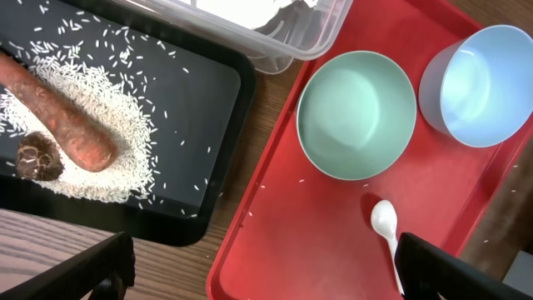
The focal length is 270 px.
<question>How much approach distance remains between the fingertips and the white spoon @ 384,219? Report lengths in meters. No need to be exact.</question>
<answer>Something like 0.18 meters.</answer>
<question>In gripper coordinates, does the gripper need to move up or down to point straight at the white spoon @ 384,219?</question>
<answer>Go down.</answer>
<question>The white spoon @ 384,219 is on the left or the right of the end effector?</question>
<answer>Right!</answer>
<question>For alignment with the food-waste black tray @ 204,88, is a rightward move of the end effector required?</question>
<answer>No</answer>
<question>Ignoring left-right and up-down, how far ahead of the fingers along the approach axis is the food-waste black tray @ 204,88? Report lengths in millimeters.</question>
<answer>Estimated 193 millimeters.</answer>
